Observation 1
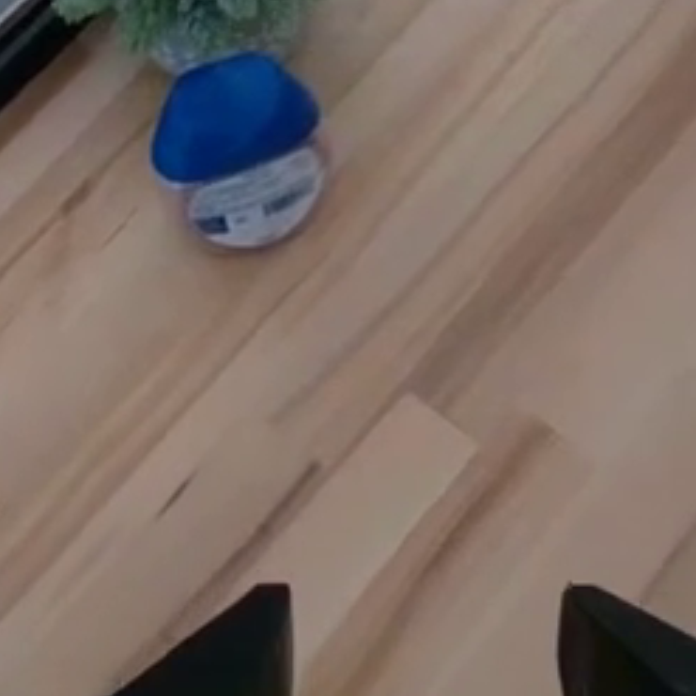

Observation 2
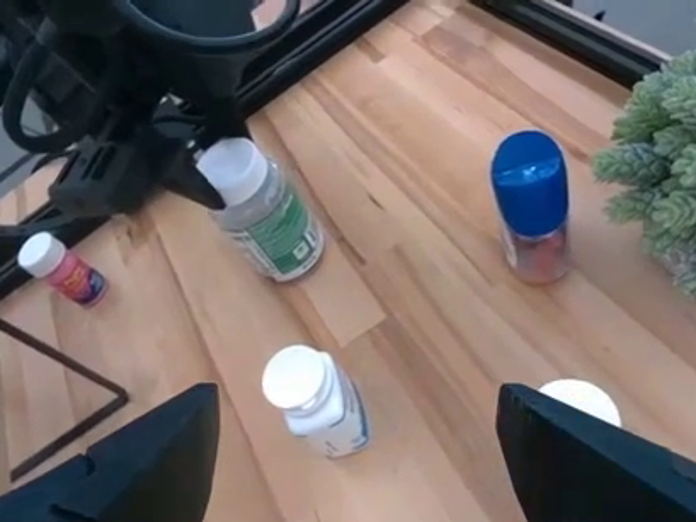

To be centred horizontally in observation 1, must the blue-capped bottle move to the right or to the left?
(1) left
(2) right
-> (2) right
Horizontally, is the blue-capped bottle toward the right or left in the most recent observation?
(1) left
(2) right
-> (2) right
